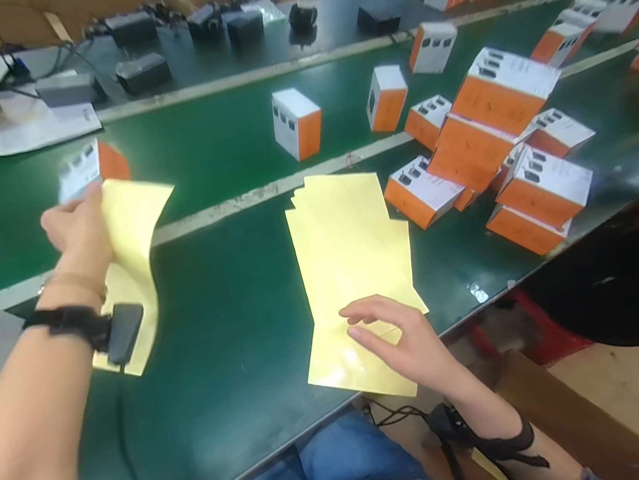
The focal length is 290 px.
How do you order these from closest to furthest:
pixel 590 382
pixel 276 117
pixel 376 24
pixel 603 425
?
1. pixel 276 117
2. pixel 603 425
3. pixel 376 24
4. pixel 590 382

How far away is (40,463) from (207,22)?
3.697 feet

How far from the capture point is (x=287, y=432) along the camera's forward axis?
1.290 feet

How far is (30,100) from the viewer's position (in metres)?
0.749

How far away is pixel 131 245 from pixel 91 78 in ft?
2.083

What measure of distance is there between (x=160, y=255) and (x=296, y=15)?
933mm

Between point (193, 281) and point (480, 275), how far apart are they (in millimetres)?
519

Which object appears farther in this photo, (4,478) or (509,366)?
(509,366)

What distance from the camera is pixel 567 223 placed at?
1.623 ft

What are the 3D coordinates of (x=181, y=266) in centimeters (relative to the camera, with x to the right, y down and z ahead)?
(-24.4, 4.7, 50.7)

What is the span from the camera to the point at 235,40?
954 millimetres

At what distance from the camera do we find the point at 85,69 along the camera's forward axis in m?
0.847

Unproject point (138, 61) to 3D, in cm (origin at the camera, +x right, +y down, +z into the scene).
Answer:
(-48.7, -47.7, 77.3)

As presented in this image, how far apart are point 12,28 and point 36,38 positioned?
10.2 cm

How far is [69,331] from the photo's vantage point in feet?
1.021

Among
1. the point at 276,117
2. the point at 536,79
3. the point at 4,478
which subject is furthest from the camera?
the point at 276,117

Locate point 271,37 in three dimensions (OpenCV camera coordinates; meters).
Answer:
(-0.171, -0.713, 1.016)

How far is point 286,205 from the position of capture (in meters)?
0.600

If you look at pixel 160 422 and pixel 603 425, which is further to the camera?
pixel 603 425

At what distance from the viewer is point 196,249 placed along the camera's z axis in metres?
0.524

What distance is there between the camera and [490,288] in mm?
519

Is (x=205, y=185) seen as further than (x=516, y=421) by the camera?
Yes

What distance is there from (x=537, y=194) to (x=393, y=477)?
527mm
